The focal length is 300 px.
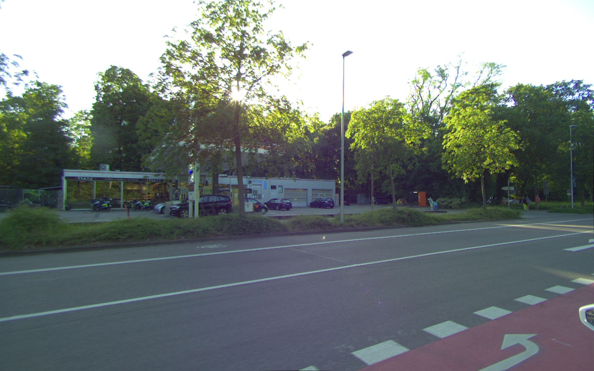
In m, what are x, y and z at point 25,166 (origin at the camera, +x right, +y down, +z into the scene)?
(-37.47, -2.83, 41.71)

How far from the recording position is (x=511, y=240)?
32.0ft

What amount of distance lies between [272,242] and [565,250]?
8.02 m

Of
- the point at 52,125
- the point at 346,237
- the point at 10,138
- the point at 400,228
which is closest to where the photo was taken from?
the point at 346,237

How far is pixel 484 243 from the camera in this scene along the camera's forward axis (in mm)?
9174

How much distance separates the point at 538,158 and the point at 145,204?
4887cm

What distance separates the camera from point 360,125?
1740 centimetres

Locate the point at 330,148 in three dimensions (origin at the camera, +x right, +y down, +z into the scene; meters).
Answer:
(6.41, -7.79, 62.97)

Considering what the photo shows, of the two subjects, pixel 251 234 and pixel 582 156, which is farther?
pixel 582 156

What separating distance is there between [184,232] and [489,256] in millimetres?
9629

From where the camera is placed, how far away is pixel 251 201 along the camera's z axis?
26.2 metres

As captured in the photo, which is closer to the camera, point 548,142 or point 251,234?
point 251,234

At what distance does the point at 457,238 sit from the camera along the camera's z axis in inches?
407

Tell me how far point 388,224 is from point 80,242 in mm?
13349

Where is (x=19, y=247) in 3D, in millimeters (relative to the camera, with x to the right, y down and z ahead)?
(-8012, 1657, 8724)

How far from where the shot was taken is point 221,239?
10.9 metres

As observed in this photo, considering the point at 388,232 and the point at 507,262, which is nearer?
the point at 507,262

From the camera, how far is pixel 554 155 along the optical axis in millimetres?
34712

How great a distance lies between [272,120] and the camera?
1409 cm

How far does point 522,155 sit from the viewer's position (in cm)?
3723

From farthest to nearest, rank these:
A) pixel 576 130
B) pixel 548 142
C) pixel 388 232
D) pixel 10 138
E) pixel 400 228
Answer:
pixel 10 138, pixel 548 142, pixel 576 130, pixel 400 228, pixel 388 232

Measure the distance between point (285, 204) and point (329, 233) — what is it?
25.4m

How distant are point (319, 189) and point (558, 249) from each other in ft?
133
